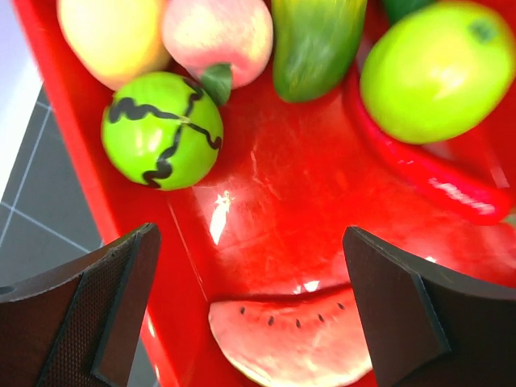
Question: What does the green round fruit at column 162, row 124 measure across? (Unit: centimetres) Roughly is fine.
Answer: 8

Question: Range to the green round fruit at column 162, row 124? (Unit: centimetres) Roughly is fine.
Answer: 19

